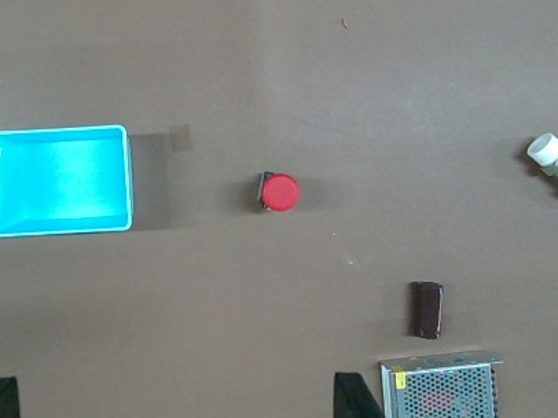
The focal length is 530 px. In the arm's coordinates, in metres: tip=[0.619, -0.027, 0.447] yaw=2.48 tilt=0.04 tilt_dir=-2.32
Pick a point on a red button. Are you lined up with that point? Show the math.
Red button: at (281, 193)
Spot straight below the gripper: (203, 220)
Offset right in the picture ~ 0.081 m
Offset up in the picture ~ 0.035 m
Picture right, in the arm's axes = (cos(yaw), sin(yaw)) = (cos(2.48), sin(2.48)) = (-0.789, 0.614)
Picture up, in the arm's axes = (-sin(yaw), cos(yaw)) = (-0.614, -0.789)
Move = offset right * picture right + offset up * picture up = 0.081 * (-0.789, 0.614) + 0.035 * (-0.614, -0.789) = (-0.085, 0.022) m
Goal = tip + move = (0.619, -0.027) + (-0.085, 0.022) = (0.534, -0.005) m
Distance to move = sqrt((-0.085)**2 + 0.022**2) = 0.088 m
Lined up (within 0.02 m)? 0.088 >= 0.02, so no
